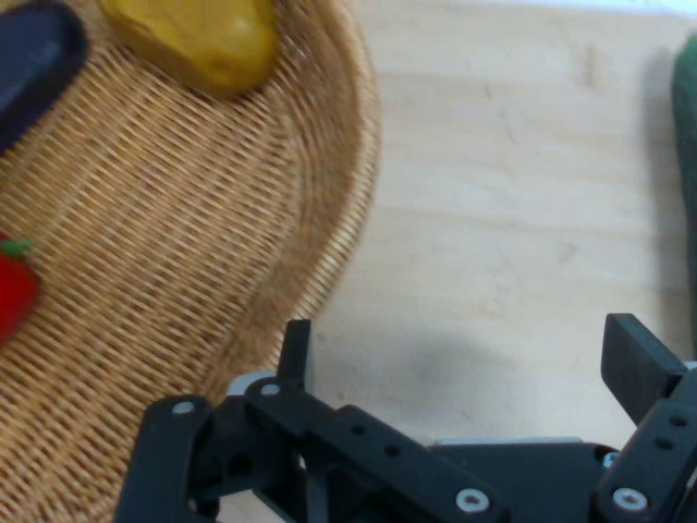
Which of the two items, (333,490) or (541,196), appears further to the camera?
(541,196)

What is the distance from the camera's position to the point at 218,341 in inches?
12.42

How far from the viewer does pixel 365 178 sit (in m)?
0.25

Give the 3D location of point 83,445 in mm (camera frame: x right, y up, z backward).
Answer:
(-125, -87, -312)

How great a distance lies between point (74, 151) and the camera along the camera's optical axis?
0.35 meters

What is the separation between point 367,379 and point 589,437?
0.10m

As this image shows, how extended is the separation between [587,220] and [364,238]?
4.19 inches

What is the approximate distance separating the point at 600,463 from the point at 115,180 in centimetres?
29.4

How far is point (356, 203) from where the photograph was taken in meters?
0.25

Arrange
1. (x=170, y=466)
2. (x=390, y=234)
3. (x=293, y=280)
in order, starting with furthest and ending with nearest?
(x=390, y=234) → (x=293, y=280) → (x=170, y=466)

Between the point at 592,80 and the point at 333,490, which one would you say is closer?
the point at 333,490

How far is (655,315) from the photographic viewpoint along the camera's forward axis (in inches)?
11.85

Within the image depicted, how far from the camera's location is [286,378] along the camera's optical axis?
141 millimetres

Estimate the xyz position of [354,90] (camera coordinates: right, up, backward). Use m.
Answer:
(0.002, 0.068, -0.265)

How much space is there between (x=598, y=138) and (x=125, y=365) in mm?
254

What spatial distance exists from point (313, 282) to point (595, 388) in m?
0.14

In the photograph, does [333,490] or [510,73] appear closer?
[333,490]

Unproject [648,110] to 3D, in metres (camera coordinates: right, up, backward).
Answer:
(0.146, 0.073, -0.325)

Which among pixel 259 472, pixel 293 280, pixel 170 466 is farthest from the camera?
pixel 293 280

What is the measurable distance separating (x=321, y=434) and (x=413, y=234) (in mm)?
217

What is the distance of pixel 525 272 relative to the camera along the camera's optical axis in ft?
1.02

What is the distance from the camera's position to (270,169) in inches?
13.10

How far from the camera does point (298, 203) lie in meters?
0.33
